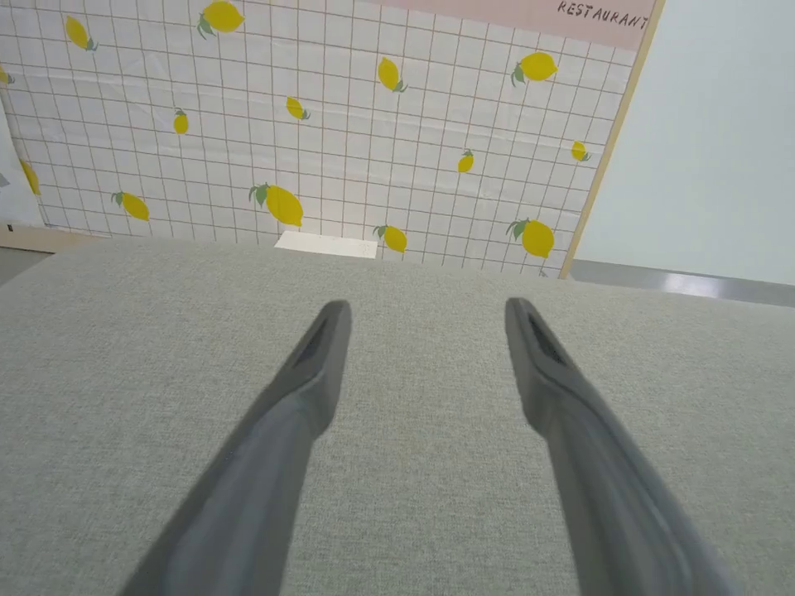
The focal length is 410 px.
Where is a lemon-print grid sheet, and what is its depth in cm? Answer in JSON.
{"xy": [315, 133], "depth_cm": 83.5}
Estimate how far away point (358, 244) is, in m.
0.93
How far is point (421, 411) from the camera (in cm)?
25.9
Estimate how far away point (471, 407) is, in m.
0.27
